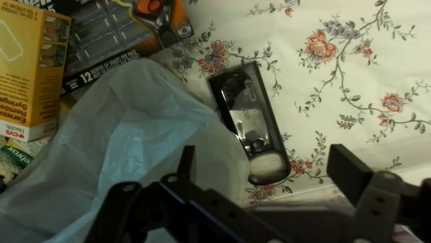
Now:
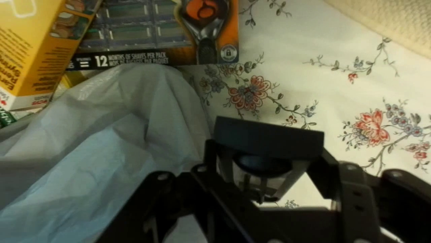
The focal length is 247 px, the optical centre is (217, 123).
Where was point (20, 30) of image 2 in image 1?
[15, 71]
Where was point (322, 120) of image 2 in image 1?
[280, 55]
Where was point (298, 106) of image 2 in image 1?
[257, 52]
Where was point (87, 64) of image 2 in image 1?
[76, 84]
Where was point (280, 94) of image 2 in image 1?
[239, 48]
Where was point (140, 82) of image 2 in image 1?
[124, 79]
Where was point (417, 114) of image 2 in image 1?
[350, 21]
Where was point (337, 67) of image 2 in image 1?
[273, 8]
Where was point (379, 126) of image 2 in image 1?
[325, 42]
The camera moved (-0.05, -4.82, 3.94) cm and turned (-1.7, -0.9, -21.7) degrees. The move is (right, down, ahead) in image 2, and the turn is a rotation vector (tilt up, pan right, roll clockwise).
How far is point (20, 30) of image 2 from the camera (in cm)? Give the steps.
Match in image 1: (15, 71)
Lens distortion: small
Without the rotation = (15, 71) rotated by (1.7, 0.9, 21.7) degrees = (54, -6)
Shift in y = -6 − 30 = -36 px
Pixels from centre = -6 − 123 = -129 px
Depth = (focal length × move down − pixels from centre × move ahead) ÷ shift = (247 × (-4.82) − (-129) × 3.94) ÷ (-36) = (-1190.54 − (-508.26)) ÷ (-36) = -682.28 ÷ (-36) = 19.0 cm
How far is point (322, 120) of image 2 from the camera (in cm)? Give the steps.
Match in image 1: (280, 55)
Lens distortion: small
Without the rotation = (280, 55) rotated by (1.7, 0.9, 21.7) degrees = (307, 76)
Shift in y = 76 − 120 = -44 px
Pixels from centre = 76 − 123 = -47 px
Depth = (focal length × move down − pixels from centre × move ahead) ÷ shift = (247 × (-4.82) − (-47) × 3.94) ÷ (-44) = (-1190.54 − (-185.18)) ÷ (-44) = -1005.36 ÷ (-44) = 22.8 cm
